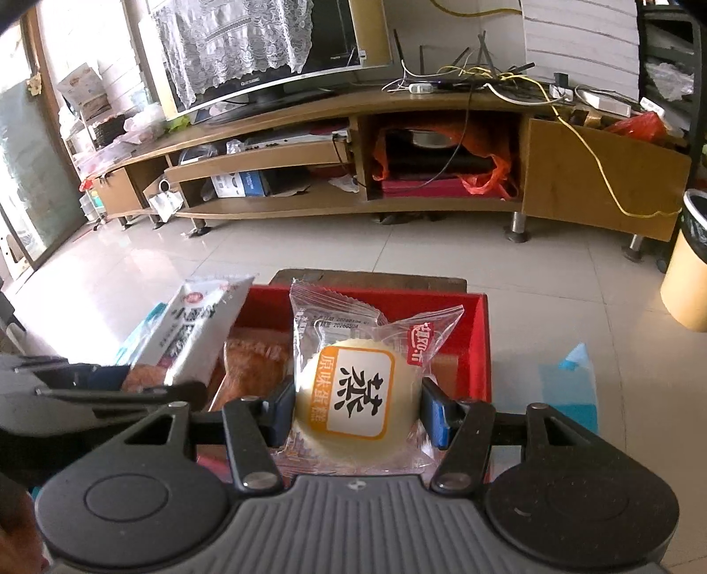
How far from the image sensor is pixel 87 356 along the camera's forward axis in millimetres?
801

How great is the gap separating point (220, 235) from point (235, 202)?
0.166 metres

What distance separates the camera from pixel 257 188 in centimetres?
97.6

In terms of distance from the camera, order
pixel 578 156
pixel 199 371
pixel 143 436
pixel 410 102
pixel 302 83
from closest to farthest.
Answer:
pixel 143 436 → pixel 199 371 → pixel 578 156 → pixel 410 102 → pixel 302 83

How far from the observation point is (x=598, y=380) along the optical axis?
0.497m

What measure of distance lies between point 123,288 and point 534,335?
4.370 feet

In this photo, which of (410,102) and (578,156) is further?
(410,102)

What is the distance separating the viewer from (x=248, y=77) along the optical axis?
2.717 feet

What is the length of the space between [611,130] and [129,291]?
1.506 metres

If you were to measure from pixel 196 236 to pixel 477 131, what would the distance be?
1.049 meters

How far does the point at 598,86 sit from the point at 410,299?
992 mm

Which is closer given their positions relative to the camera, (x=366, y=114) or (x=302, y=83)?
(x=366, y=114)

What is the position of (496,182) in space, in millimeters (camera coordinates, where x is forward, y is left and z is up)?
(679, -325, 291)

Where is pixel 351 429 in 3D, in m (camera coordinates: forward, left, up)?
(0.113, 0.002, -0.044)

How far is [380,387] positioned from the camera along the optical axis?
0.380ft

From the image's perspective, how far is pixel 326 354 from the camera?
12.4 centimetres

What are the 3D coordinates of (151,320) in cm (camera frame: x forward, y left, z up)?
(41.3, 29.7, -1.9)

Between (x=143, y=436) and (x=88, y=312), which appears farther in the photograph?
(x=88, y=312)

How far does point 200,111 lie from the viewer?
115.1cm

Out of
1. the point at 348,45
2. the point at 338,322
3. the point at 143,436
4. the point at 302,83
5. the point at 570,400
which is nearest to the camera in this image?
the point at 143,436

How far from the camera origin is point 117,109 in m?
1.201

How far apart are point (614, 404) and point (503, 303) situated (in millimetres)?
334

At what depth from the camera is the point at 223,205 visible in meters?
1.023
